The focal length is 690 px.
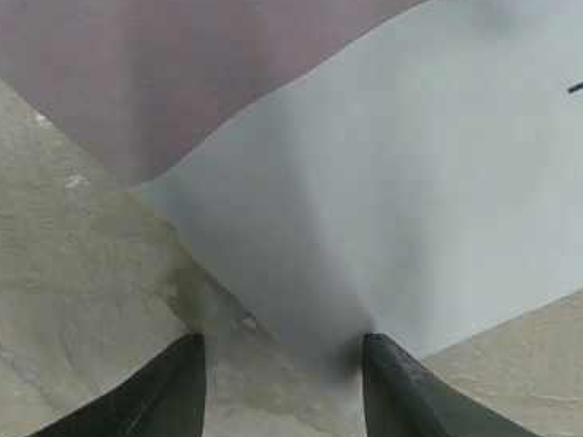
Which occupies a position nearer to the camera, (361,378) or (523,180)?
(523,180)

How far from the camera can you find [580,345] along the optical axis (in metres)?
0.16

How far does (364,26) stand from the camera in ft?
0.39

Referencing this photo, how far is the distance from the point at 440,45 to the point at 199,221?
57 mm

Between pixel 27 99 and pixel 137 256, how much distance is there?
0.04 meters

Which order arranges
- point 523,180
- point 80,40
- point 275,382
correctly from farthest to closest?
point 275,382 > point 523,180 > point 80,40

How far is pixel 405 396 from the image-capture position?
101 mm

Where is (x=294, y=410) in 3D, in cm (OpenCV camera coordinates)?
(0.1, 4.5, 16.6)

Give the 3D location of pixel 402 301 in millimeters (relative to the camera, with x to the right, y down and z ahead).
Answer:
(24, 18, 152)

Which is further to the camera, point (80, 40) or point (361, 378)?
point (361, 378)

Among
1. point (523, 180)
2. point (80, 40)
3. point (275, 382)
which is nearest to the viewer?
point (80, 40)

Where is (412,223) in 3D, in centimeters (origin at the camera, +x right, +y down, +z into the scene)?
(2.5, 0.1, 14.2)

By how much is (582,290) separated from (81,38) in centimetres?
11.7

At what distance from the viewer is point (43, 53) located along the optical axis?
0.12 meters

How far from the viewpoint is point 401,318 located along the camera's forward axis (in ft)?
0.51

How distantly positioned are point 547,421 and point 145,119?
123 mm

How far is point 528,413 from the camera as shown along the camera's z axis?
172mm

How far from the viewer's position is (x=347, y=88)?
4.94 inches

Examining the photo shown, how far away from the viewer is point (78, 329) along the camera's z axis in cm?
14.9

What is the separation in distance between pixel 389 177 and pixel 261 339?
0.05m

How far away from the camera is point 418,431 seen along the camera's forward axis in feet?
0.29

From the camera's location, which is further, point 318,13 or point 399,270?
point 399,270

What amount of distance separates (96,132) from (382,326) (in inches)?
2.92
